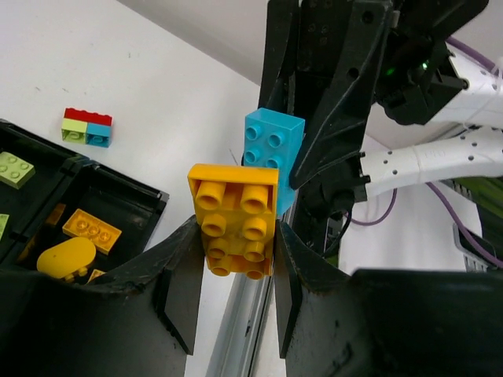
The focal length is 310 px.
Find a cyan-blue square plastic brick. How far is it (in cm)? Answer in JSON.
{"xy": [98, 133], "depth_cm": 45.4}
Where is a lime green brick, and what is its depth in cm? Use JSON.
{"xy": [16, 170], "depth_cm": 39.2}
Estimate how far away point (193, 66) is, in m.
0.653
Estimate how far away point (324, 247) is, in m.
0.582
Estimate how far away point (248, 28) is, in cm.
66.7
